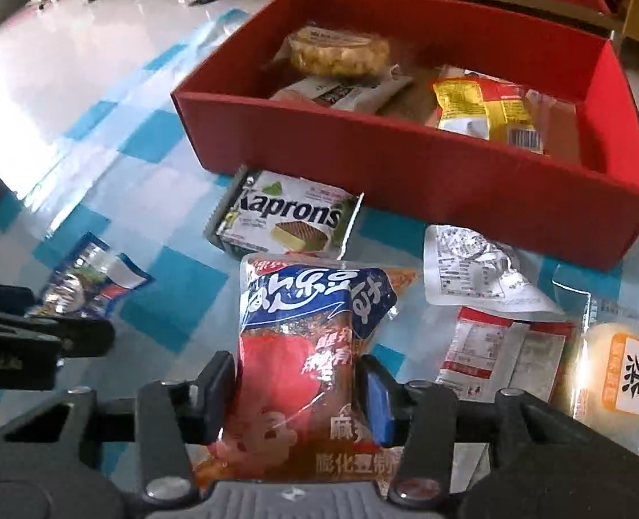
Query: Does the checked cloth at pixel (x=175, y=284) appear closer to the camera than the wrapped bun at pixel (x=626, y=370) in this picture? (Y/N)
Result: N.
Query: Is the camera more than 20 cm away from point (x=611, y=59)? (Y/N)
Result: Y.
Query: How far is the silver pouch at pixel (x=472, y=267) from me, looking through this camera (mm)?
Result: 212 mm.
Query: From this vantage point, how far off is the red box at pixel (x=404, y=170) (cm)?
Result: 22.4 cm.
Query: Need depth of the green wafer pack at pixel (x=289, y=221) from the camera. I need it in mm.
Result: 243 mm.
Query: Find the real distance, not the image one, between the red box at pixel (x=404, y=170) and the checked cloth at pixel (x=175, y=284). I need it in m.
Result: 0.150 m.
